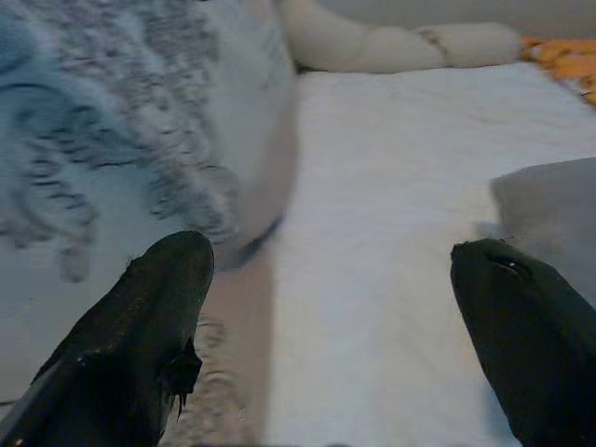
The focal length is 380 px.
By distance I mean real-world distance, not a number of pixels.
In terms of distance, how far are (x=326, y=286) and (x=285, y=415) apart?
0.140 meters

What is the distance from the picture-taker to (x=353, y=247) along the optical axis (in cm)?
44.2

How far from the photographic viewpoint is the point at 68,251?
167 mm

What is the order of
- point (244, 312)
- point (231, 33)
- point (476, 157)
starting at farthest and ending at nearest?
point (476, 157), point (231, 33), point (244, 312)

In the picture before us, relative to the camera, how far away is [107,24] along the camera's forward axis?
220 millimetres

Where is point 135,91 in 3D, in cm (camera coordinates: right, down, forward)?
(-10.0, -8.0, 22.7)

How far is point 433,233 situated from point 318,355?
0.730 ft

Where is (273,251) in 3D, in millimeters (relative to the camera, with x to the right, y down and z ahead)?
(-34, 31, 437)

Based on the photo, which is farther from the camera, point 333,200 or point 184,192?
point 333,200

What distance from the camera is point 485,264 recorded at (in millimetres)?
85

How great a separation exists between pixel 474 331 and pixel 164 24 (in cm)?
29.8

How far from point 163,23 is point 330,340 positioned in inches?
11.33

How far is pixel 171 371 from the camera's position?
0.242 feet

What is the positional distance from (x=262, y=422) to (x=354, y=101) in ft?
2.463

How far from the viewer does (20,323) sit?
0.143m

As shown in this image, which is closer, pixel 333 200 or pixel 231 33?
pixel 231 33

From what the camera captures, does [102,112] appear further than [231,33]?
No

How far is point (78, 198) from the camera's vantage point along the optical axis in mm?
176

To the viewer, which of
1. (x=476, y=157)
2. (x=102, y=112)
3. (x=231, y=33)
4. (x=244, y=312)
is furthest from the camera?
(x=476, y=157)

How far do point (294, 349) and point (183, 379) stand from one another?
0.264 m

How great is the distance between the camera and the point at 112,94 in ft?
0.679

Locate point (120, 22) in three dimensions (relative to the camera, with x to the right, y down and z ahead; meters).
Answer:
(-0.112, -0.124, 0.232)

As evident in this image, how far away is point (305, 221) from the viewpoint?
1.599 feet
